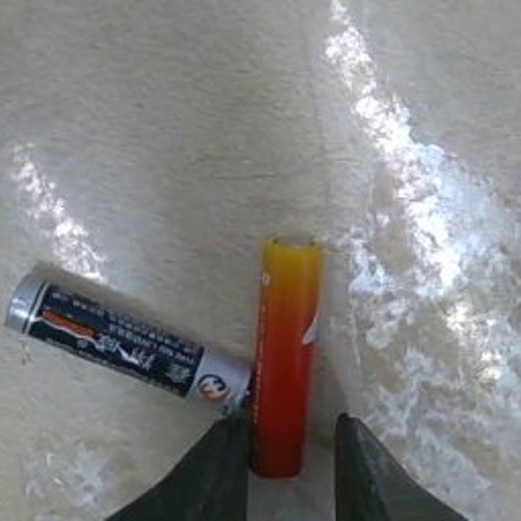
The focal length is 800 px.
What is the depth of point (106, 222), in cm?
13.6
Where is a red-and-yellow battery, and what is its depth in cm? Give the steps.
Location: (290, 263)
Edge pixels: (276, 476), (294, 240)
Apparent span = √((294 − 276)² + (476 − 240)²) = 237 px
Physical span ≈ 4.3 cm
Depth = focal length × physical span ÷ apparent span = 800 × 4.3 ÷ 237 = 14.5 cm
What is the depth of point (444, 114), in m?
0.13
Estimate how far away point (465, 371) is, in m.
0.15
